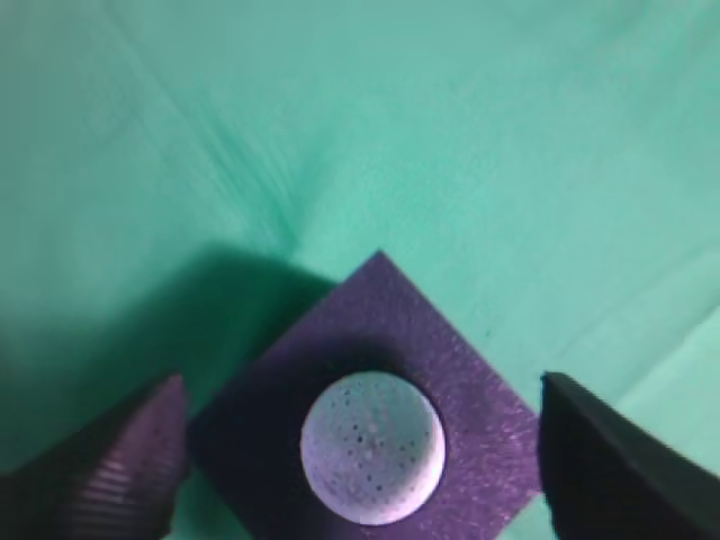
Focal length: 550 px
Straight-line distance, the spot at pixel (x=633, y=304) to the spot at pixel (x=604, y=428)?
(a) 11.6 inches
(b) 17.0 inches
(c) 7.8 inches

c

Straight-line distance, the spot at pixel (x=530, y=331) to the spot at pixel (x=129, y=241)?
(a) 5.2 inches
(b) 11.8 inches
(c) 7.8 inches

c

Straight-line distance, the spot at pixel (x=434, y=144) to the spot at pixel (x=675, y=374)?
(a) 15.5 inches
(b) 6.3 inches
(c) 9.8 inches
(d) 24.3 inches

b

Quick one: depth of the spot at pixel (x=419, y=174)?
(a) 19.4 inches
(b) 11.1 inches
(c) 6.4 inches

b

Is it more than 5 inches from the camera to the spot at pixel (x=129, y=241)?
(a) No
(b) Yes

b

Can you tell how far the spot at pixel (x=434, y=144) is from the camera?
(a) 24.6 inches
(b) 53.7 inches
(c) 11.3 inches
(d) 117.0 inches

c

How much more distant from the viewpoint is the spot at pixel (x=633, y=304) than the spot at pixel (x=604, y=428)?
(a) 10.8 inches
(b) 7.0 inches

b

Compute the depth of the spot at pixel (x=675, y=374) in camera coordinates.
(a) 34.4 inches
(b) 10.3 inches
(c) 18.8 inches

b

